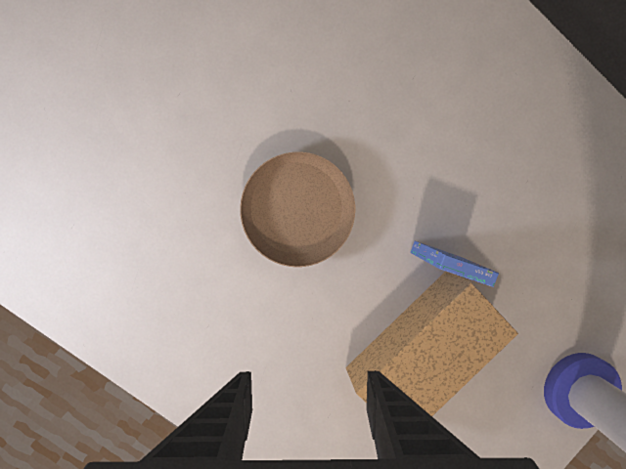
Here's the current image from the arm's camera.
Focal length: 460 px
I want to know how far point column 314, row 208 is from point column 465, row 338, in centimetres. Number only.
20.9
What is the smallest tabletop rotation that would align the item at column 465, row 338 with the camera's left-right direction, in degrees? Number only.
44
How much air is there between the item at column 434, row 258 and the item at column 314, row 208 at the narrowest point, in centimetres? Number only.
8.0
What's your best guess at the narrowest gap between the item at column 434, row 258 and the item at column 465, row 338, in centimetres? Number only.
0.5
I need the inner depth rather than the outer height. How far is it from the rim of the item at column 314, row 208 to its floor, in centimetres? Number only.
2.3
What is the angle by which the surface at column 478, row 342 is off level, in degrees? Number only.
0
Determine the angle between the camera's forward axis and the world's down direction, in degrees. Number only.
9
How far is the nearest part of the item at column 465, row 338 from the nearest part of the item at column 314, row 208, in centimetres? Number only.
11.3
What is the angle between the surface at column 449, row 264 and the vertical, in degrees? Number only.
90
